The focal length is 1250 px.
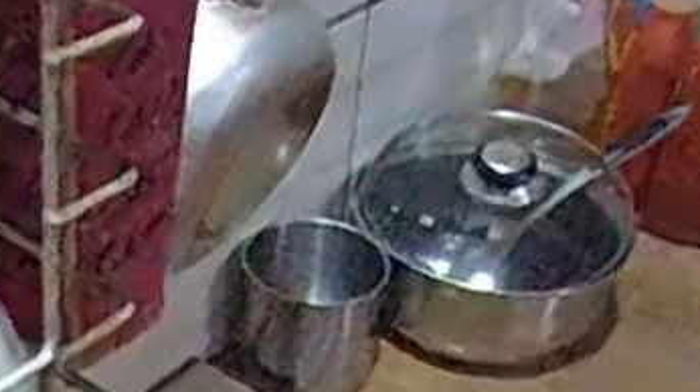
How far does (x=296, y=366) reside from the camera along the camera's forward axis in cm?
92.0

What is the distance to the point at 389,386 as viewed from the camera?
3.053 ft

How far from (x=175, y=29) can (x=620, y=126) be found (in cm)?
80.1

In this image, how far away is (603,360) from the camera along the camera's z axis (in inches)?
38.50

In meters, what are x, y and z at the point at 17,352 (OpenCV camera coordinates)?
(-0.108, 0.051, 0.399)

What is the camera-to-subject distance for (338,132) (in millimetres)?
966

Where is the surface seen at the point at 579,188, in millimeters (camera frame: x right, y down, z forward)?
(190, -6, 1056)

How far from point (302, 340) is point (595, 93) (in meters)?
0.379

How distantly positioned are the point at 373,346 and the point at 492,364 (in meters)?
0.094

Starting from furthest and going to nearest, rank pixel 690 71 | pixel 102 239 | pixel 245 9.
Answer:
1. pixel 690 71
2. pixel 245 9
3. pixel 102 239

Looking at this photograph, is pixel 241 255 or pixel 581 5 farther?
pixel 581 5

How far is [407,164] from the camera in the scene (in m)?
1.066

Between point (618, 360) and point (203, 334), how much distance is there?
32.9cm

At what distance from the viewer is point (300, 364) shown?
0.922m

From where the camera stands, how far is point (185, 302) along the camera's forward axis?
872 mm

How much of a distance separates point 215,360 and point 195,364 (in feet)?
0.049

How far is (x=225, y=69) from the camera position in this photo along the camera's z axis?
0.575 m

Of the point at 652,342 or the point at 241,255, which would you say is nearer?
the point at 241,255

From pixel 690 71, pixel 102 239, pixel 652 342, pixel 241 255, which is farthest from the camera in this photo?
pixel 690 71

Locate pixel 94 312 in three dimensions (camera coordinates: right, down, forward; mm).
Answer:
(-92, 42, 441)

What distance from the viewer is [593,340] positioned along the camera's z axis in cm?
98.6

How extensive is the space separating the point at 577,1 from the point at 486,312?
29.6 cm

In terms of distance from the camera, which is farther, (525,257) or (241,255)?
(525,257)
